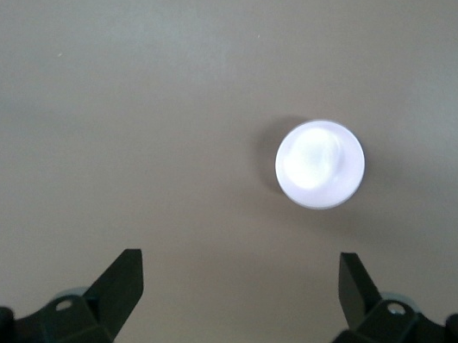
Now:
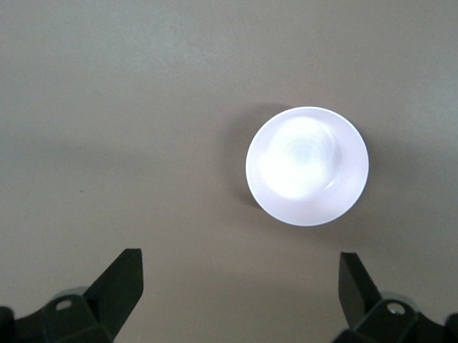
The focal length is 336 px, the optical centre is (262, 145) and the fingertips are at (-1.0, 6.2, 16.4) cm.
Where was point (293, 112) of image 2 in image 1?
[312, 124]
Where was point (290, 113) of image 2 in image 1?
[309, 125]
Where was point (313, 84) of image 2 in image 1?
[327, 104]
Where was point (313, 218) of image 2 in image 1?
[319, 203]
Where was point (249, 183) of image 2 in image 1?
[277, 176]
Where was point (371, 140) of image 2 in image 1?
[367, 148]
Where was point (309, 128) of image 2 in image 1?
[322, 137]
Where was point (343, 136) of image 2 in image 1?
[347, 144]
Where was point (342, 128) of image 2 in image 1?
[347, 139]
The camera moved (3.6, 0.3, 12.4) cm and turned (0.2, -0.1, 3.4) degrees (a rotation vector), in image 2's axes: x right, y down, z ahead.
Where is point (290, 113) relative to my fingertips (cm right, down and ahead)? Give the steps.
Match in image 1: (309, 125)
Lens distortion: small
Corrected for the turn = (309, 125) rotated by (-0.2, 0.1, -3.4) degrees = (308, 123)
Shift in x = 308 − 290 = 18 px
Pixels from centre = 308 − 262 = 46 px
Depth = (focal length × move right − pixels from centre × move ahead) ÷ shift = (336 × 3.6 − 46 × 12.4) ÷ 18 = (1209.6 − 570.4) ÷ 18 = 639.2 ÷ 18 = 35.5 cm
Right of the camera = (x − centre x) × depth ÷ focal length = (290 − 262) × 35.5 ÷ 336 = 3.0 cm
Down from the camera = (y − centre y) × depth ÷ focal length = (113 − 145) × 35.5 ÷ 336 = -3.4 cm
Offset = (right, down, depth) − fingertips = (3.0, -3.4, 35.5) − (-1.0, 6.2, 16.4) = (4.0, -9.6, 19.1) cm
Is that point where the fingertips would close? no
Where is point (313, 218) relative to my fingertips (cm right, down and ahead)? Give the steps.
Match in image 1: (319, 203)
Lens distortion: small
Corrected for the turn = (319, 203) rotated by (-0.2, 0.1, -3.4) degrees = (323, 201)
Shift in y = 201 − 218 = -17 px
Pixels from centre = 201 − 145 = 56 px
Depth = (focal length × move down − pixels from centre × move ahead) ÷ shift = (336 × 0.3 − 56 × 12.4) ÷ (-17) = (100.8 − 694.4) ÷ (-17) = -593.6 ÷ (-17) = 34.9 cm
Right of the camera = (x − centre x) × depth ÷ focal length = (313 − 262) × 34.9 ÷ 336 = 5.3 cm
Down from the camera = (y − centre y) × depth ÷ focal length = (218 − 145) × 34.9 ÷ 336 = 7.6 cm
Offset = (right, down, depth) − fingertips = (5.3, 7.6, 34.9) − (-1.0, 6.2, 16.4) = (6.3, 1.4, 18.5) cm
Is that point where the fingertips would close? no
